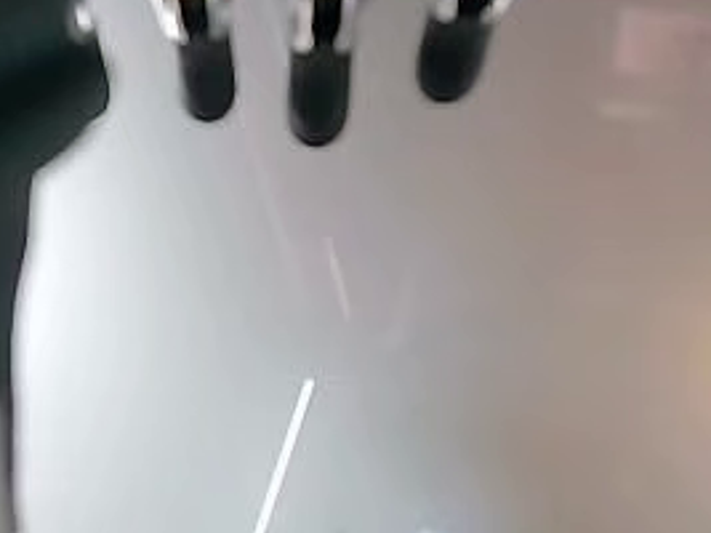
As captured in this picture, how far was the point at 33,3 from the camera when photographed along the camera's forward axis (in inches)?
2.18

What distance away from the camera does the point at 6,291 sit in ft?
0.219

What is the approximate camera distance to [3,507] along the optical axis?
0.077 meters

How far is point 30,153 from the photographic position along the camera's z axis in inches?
2.34
